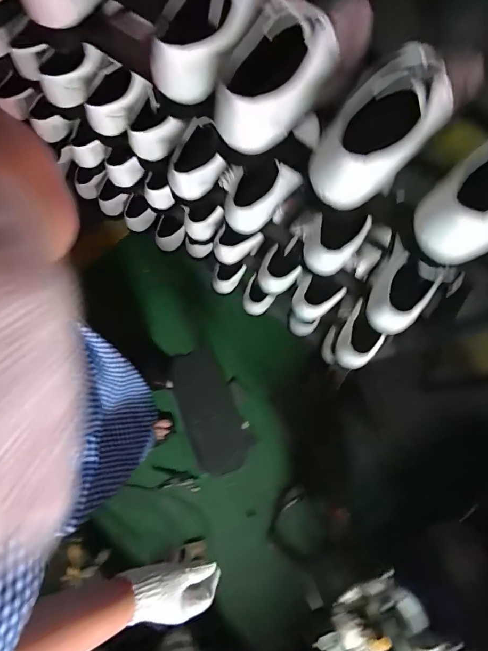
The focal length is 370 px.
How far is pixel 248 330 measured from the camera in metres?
1.229

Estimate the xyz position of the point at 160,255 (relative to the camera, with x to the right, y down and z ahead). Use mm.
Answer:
(-269, -225, 1176)

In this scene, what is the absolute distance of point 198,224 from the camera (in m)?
0.871

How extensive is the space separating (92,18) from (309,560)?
1534mm

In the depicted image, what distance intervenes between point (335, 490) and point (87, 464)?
3.585ft

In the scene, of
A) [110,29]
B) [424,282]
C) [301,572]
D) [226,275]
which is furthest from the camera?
[301,572]

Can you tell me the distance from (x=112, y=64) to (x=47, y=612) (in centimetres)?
83.7

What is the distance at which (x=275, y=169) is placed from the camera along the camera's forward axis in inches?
24.02

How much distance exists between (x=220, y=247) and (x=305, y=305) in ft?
0.781

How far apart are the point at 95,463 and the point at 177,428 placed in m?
0.852

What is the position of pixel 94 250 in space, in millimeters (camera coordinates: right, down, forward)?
(-590, -295, 1441)

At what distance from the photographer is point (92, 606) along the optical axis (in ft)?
1.539

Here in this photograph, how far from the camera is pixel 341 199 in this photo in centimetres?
40.4

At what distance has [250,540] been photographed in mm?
1408

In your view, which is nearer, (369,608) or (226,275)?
(369,608)

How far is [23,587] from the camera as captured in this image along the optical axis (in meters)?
0.233

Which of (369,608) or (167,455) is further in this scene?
(167,455)

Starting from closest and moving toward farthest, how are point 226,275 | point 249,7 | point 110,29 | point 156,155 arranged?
point 249,7, point 110,29, point 156,155, point 226,275

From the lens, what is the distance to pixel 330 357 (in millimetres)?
1111

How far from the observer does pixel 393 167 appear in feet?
1.276

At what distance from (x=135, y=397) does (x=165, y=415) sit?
726 mm

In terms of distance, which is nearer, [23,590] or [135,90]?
[23,590]

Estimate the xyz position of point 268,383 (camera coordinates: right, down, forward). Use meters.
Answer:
(0.085, 0.202, 1.323)
